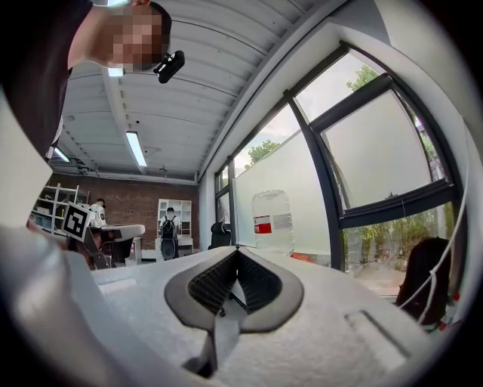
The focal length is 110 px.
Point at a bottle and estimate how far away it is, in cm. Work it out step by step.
Location: (270, 205)
Edge pixels: (254, 225), (291, 221)
Span in the image = √((291 - 254)² + (225 - 221)²) = 37 px
Real span ≈ 21.4 cm
Depth = focal length × real span / span in the image = 110 × 21.4 / 37 = 63.6 cm
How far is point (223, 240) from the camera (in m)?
1.491
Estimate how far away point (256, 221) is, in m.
0.659
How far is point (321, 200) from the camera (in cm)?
84.1
